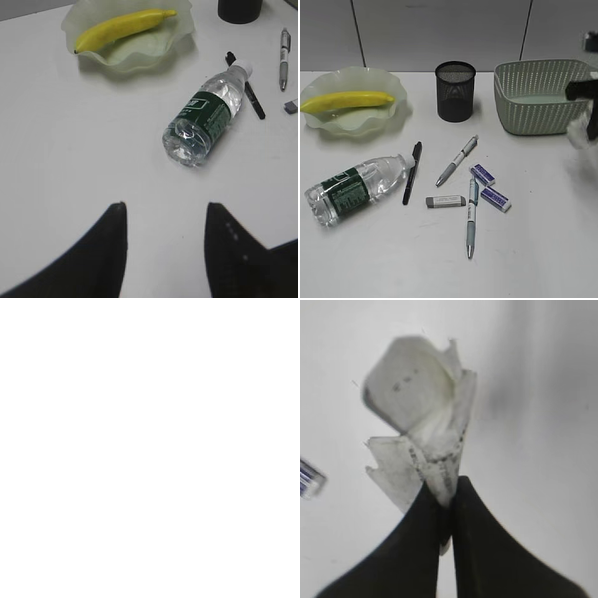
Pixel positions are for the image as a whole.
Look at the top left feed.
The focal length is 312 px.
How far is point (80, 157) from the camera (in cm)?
41.8
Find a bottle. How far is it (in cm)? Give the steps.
Location: (206, 118)
Endpoints: (191, 98), (230, 124)
Apparent size = sqrt((230 - 191)^2 + (124 - 98)^2) = 47 px
Actual size ≈ 5.9 cm
Depth = focal length * actual size / apparent size = 312 * 5.9 / 47 = 39.2 cm
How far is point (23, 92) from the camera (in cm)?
49.8
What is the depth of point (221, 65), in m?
0.50
